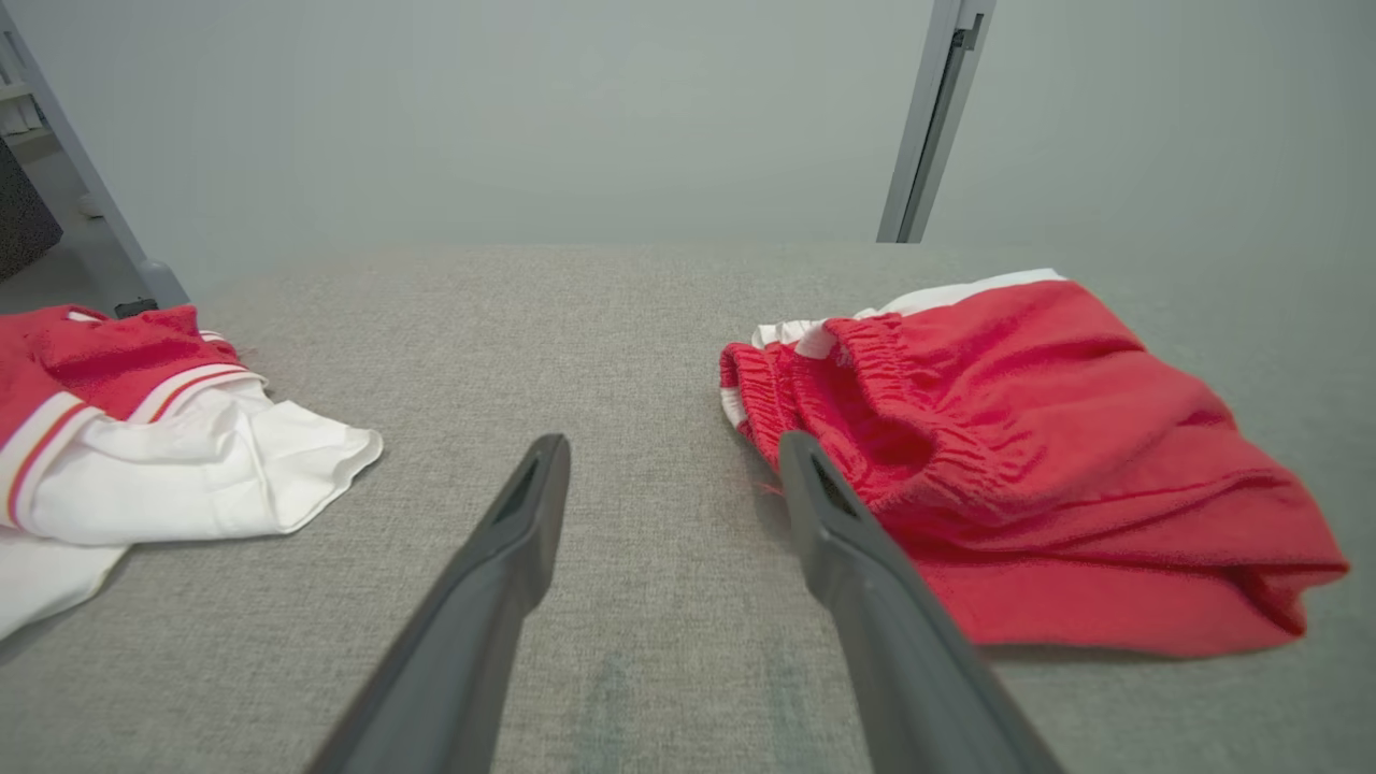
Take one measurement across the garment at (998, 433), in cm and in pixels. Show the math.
True size ≈ 15.6 cm
Endpoints: (862, 314), (1246, 649)
Size in the image = sqrt((1246 - 862)^2 + (649 - 314)^2) = 510 px
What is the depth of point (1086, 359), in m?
0.191
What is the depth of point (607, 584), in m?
0.168
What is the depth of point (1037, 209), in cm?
67.1
